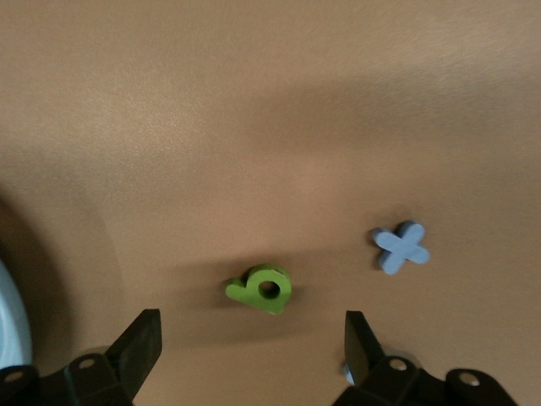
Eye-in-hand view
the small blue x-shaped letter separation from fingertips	8.6 cm
